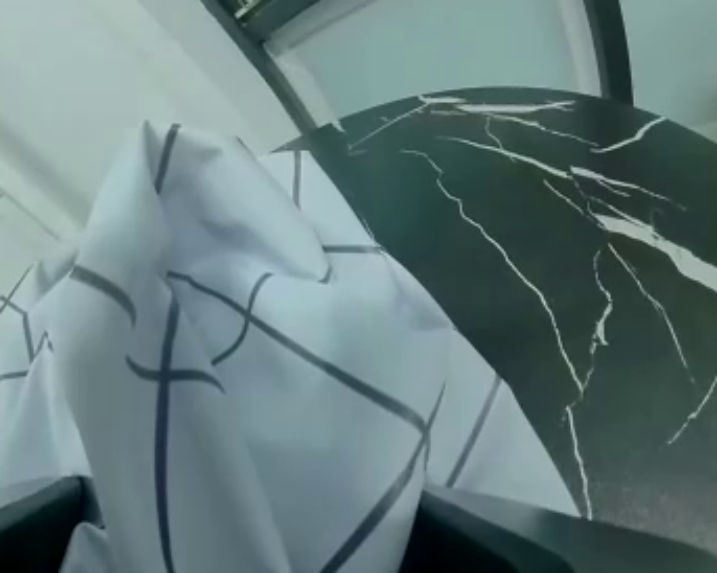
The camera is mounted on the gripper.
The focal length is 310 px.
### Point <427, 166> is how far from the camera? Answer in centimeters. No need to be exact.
22 centimeters

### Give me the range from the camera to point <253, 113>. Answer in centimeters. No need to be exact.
73 centimeters

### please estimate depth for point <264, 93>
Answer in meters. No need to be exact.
0.81 meters

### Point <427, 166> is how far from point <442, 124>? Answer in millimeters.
58 millimeters

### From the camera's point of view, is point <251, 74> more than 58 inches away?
no

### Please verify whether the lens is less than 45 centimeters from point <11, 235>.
no

